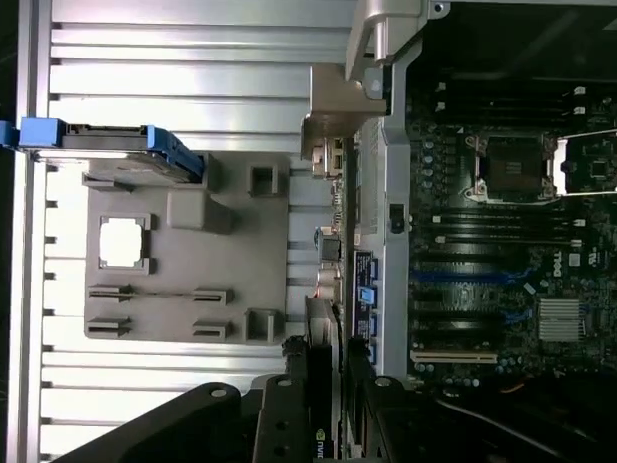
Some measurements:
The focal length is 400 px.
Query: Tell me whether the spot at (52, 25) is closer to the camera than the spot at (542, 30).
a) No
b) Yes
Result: a)
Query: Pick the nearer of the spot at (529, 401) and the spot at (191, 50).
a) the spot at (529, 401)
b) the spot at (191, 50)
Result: a)
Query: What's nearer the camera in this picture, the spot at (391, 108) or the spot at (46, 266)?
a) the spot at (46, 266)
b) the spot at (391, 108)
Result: b)
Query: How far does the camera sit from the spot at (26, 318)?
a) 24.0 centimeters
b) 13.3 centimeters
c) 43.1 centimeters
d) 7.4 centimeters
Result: c)
